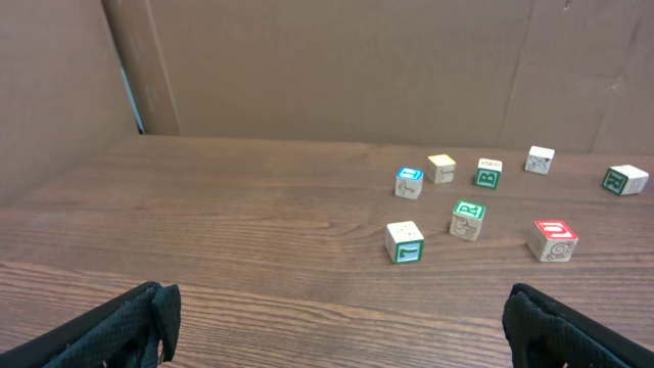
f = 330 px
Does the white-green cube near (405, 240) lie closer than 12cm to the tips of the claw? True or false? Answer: false
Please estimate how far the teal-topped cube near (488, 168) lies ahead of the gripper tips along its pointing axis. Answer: 13.9in
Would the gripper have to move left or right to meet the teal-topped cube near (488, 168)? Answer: right
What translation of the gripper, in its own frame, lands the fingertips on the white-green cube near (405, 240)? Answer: 3.1in right / 4.9in down / 8.0in forward
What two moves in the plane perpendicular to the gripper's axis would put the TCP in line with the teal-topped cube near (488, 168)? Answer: 8.8in right / 4.3in down
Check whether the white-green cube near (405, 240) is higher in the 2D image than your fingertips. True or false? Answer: true
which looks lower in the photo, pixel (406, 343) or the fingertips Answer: pixel (406, 343)
